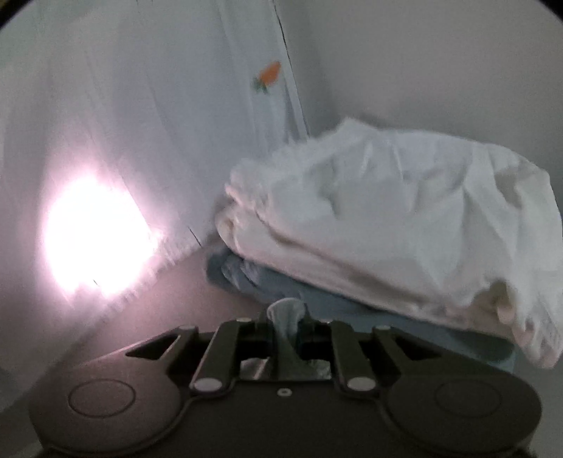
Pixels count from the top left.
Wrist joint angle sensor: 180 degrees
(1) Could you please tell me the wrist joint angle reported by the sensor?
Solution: 180 degrees
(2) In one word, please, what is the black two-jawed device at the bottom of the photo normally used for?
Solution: Gripping
(3) How far does the point at (228, 86) lie from the point of view of this shot?
Solution: Roughly 36.4 cm.
(4) Which is nearest the camera out of the point at (405, 197) and the point at (179, 34)?
Solution: The point at (405, 197).
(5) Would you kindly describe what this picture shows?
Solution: A black robot gripper is in front of a crumpled white cloth lying on a blue-grey one, with a pale sheet and a bright glow on the left.
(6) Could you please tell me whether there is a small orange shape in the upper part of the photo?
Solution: Yes, there is a small orange shape in the upper part of the photo.
